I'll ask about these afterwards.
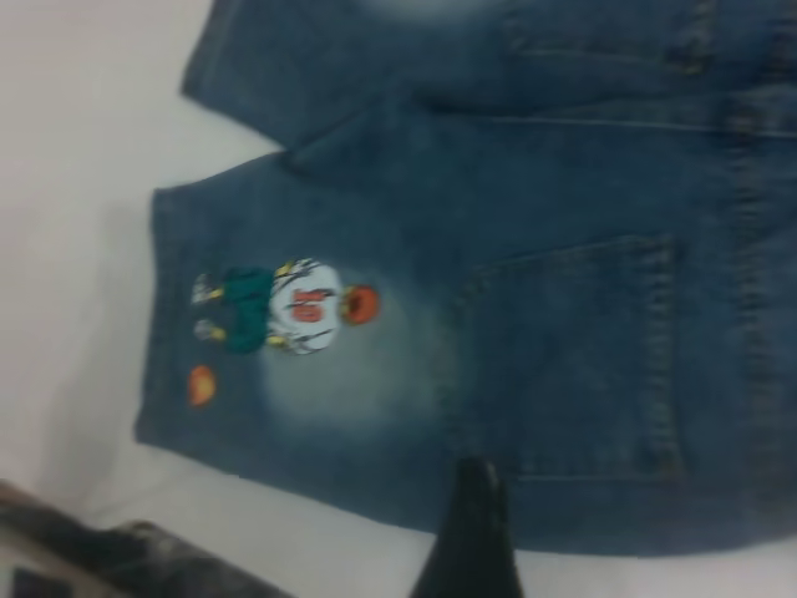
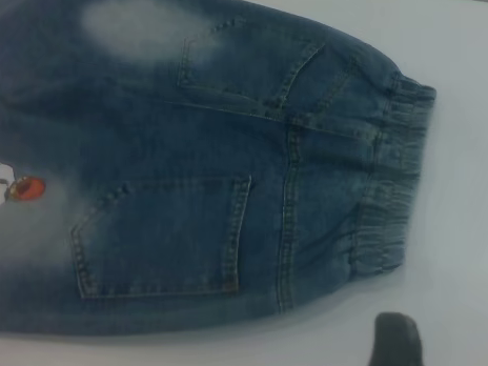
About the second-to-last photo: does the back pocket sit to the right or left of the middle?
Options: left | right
right
